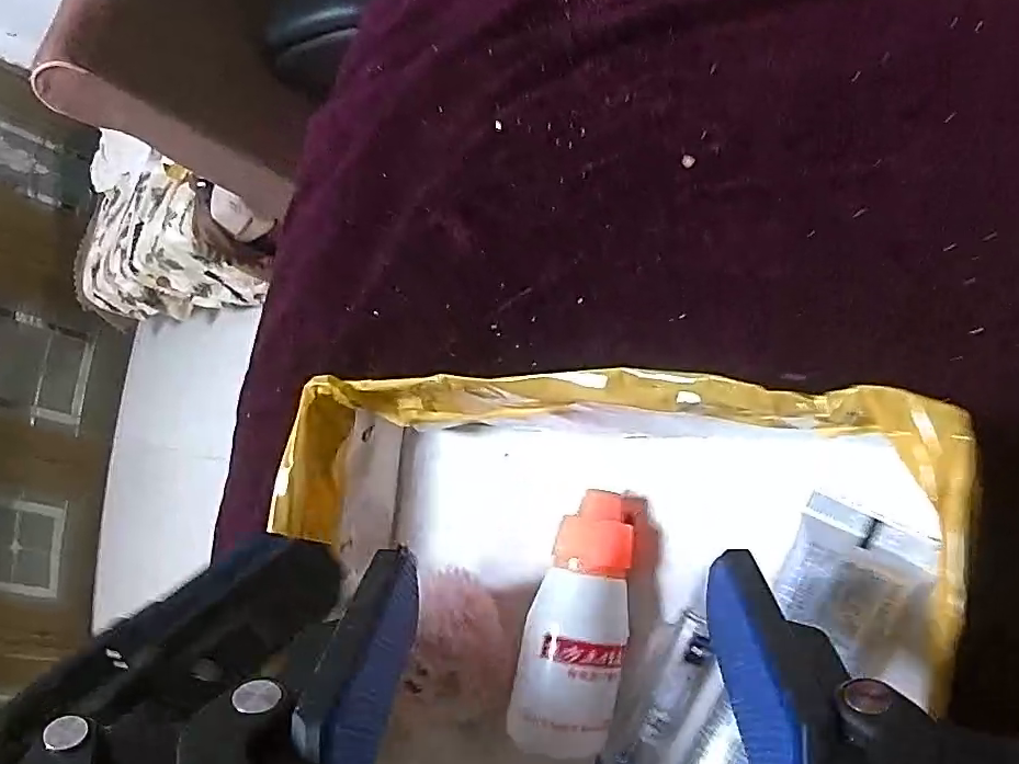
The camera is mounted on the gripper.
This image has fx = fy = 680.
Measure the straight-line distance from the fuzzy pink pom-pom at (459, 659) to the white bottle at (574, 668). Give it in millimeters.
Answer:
I get 39 mm.
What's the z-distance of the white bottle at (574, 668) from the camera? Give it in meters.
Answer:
0.150 m, roughly.
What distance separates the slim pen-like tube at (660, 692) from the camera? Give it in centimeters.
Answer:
15.1 cm or so.
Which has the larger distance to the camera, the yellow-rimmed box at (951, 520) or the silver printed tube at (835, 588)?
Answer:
The silver printed tube is further.
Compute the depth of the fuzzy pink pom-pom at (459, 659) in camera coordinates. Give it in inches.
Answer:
6.8 in from the camera.
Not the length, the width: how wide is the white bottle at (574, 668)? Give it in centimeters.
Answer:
2.5 cm
